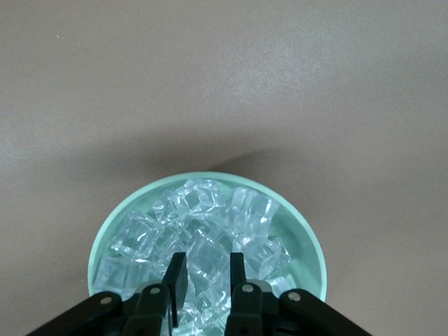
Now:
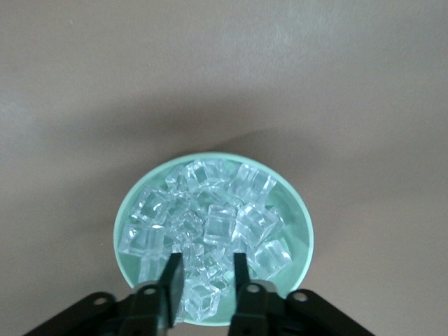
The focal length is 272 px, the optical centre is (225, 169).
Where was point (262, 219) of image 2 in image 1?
[263, 250]
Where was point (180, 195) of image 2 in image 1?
[169, 223]
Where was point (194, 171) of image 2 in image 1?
[185, 196]
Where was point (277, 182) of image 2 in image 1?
[280, 206]
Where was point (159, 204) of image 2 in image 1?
[145, 233]
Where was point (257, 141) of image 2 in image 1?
[257, 162]
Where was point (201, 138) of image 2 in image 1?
[196, 160]
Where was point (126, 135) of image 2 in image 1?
[113, 156]
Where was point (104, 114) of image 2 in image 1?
[90, 133]
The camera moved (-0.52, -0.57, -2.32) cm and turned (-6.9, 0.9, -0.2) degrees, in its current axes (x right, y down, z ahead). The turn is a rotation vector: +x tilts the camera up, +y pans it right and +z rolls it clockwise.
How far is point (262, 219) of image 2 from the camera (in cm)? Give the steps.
In image 1: (263, 250)
Lens distortion: small
Corrected for the turn = (263, 250) rotated by (6.9, -0.9, 0.2) degrees = (257, 215)
Shift in x = 257 − 262 = -5 px, too small to triangulate
Estimated depth ≈ 19.3 cm
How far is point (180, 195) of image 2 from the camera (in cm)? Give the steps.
In image 1: (169, 223)
Lens distortion: small
Corrected for the turn = (169, 223) rotated by (6.9, -0.9, 0.2) degrees = (165, 190)
Shift in x = 165 − 180 = -15 px
Pixels from centre = 165 − 225 = -60 px
Depth = (focal length × move right − pixels from centre × move ahead) ÷ shift = (272 × (-0.52) − (-60) × (-2.32)) ÷ (-15) = (-141.44 − 139.2) ÷ (-15) = -280.64 ÷ (-15) = 18.7 cm
